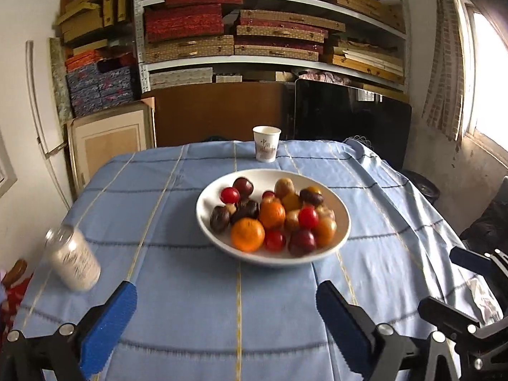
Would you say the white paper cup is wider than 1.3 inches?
Yep.
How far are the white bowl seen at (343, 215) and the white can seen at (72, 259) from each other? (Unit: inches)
Around 16.4 inches.
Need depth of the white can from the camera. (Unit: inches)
Around 9.2 inches.
